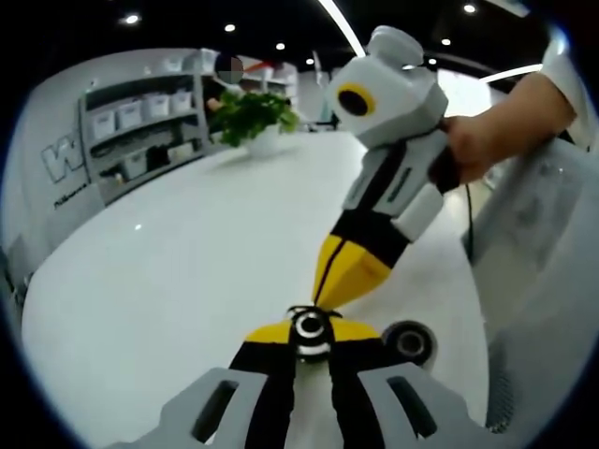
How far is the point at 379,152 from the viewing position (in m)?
0.141

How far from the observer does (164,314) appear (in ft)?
0.489

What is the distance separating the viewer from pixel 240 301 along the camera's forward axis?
0.550 ft

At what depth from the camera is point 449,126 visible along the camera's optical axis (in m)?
0.100

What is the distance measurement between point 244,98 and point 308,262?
27.86 inches

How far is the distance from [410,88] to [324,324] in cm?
15.3

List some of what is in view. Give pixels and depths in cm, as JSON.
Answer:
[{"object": "small metal wheel", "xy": [311, 334], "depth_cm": 11.4}]

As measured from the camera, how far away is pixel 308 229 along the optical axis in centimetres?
26.1

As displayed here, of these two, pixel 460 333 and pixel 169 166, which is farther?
pixel 169 166

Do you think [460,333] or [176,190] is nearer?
[460,333]

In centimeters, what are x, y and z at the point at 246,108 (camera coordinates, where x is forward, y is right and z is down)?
(59.6, -21.4, -43.4)

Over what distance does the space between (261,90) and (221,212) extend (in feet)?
11.669

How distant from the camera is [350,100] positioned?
108 mm

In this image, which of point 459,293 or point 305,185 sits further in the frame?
point 305,185

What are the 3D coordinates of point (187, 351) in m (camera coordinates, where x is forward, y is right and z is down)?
(0.120, -0.097, 0.099)

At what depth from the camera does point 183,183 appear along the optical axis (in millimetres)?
570

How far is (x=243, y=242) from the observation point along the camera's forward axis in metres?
0.247

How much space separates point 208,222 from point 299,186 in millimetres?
197
